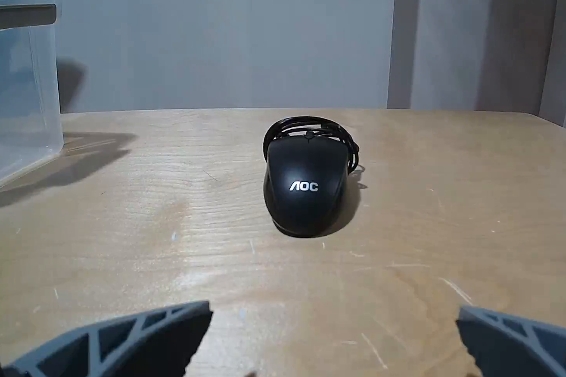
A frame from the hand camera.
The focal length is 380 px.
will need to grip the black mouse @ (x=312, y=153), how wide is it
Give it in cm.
5.3
